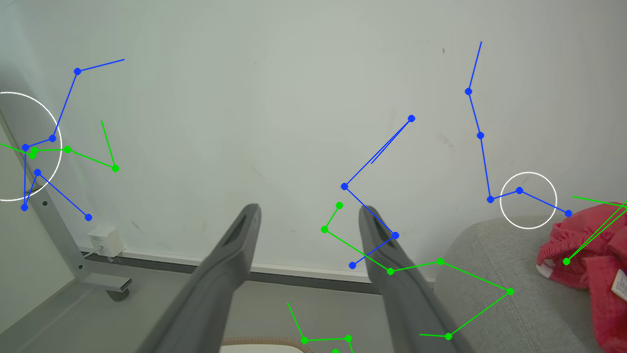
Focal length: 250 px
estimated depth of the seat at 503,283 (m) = 0.299
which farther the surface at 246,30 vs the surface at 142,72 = surface at 142,72
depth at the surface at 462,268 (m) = 0.379
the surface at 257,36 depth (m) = 0.478
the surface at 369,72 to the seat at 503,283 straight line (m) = 0.384
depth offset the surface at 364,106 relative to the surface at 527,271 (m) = 0.198
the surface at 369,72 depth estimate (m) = 0.465
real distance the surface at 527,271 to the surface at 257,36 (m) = 0.559
